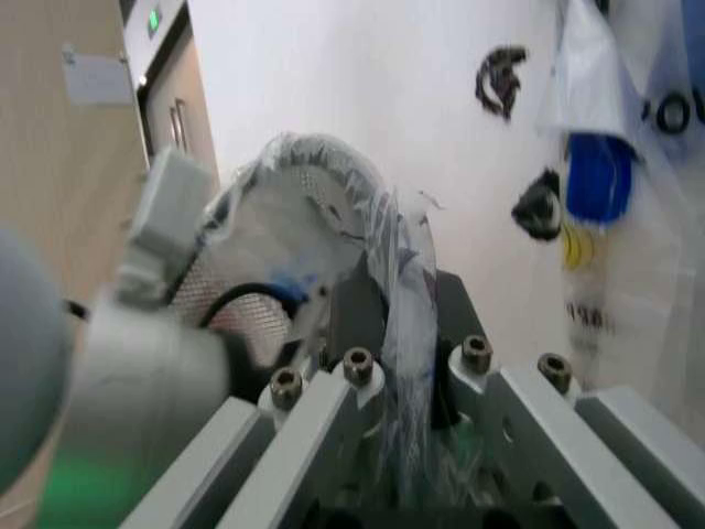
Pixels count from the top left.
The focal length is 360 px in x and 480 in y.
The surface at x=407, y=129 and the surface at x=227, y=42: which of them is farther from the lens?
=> Looks like the surface at x=227, y=42.
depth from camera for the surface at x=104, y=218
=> 188.7 cm from the camera.
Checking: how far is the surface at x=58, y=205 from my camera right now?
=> Close to 176.1 cm.
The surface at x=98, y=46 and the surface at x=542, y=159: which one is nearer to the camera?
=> The surface at x=542, y=159 is closer.
